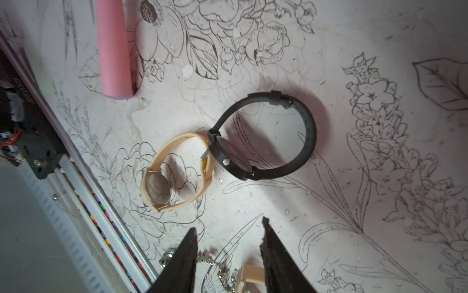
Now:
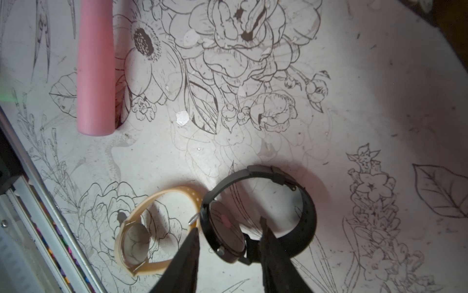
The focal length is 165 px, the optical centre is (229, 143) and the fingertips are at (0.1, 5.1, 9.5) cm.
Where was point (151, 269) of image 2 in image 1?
[173, 206]
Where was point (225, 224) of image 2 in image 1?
[232, 151]
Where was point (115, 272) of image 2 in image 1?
[145, 227]
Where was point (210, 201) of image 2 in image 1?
[217, 130]
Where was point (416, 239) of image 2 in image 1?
[427, 141]
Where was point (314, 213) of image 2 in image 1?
[312, 124]
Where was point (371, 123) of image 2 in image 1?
[363, 31]
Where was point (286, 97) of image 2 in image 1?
[277, 27]
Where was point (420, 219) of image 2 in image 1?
[428, 119]
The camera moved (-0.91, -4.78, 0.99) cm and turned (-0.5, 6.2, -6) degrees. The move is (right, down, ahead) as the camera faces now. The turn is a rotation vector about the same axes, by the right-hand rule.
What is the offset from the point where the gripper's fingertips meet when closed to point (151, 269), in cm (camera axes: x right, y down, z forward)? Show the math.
Same point in image 1: (173, 206)
Lens distortion: small
With the camera's turn undone = (173, 206) rotated by (0.5, -6.2, 6) degrees = (146, 200)
Disparity in y = 200 − 269 = -69 px
Pixels from centre = 200 − 143 = 57 px
Depth = (focal length × move down − pixels from centre × move ahead) / disparity = (165 × (-4.78) − 57 × 0.99) / (-69) = (-788.7 − 56.43) / (-69) = -845.13 / (-69) = 12.2 cm
Right of the camera ≈ -5.8 cm
Down from the camera ≈ 8.7 cm
From the fingertips = (right, down, depth) − fingertips = (-5.8, 8.7, 12.2) − (0.1, 5.1, 9.5) = (-5.9, 3.6, 2.7) cm
Would the fingertips close on that exact spot? no
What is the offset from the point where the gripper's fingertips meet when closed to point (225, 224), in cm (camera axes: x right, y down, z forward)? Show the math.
Same point in image 1: (232, 151)
Lens distortion: small
With the camera's turn undone = (232, 151) rotated by (0.5, -6.2, 6) degrees = (213, 149)
Disparity in y = 149 − 224 = -75 px
Pixels from centre = 149 − 143 = 6 px
Depth = (focal length × move down − pixels from centre × move ahead) / disparity = (165 × (-4.78) − 6 × 0.99) / (-75) = (-788.7 − 5.94) / (-75) = -794.64 / (-75) = 10.6 cm
Right of the camera ≈ -0.2 cm
Down from the camera ≈ 4.8 cm
From the fingertips = (right, down, depth) − fingertips = (-0.2, 4.8, 10.6) − (0.1, 5.1, 9.5) = (-0.3, -0.3, 1.1) cm
Would the fingertips close on that exact spot? maybe
